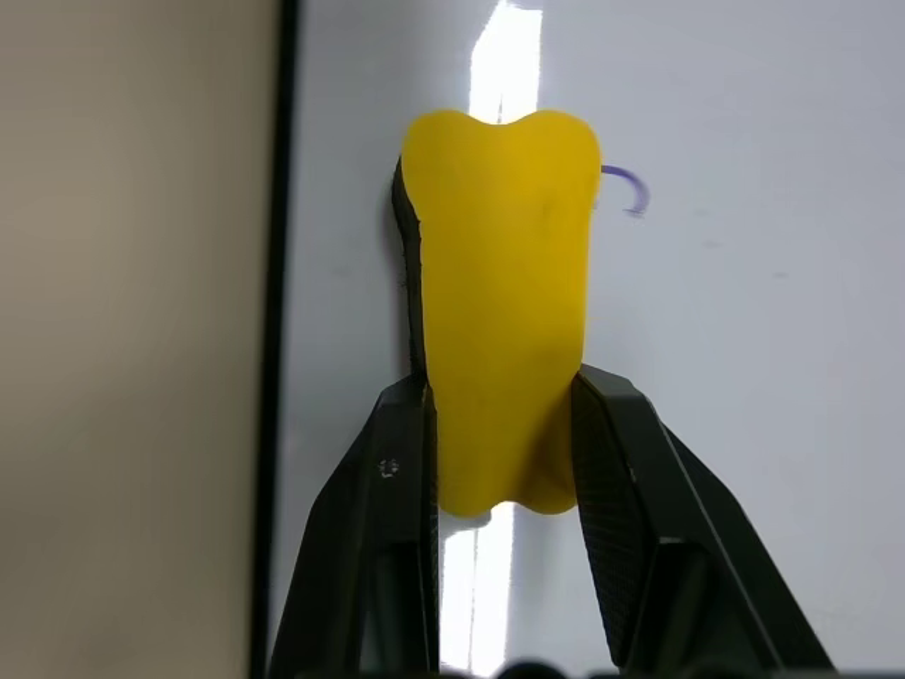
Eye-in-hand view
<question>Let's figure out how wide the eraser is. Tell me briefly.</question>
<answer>Somewhere near 2.7 centimetres.</answer>
